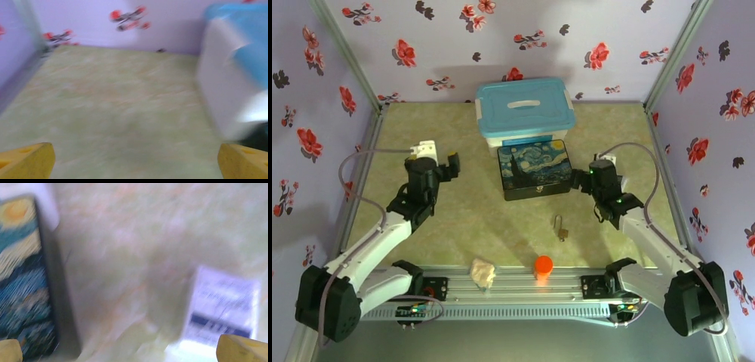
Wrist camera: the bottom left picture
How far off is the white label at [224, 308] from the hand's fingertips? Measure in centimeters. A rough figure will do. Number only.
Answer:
16
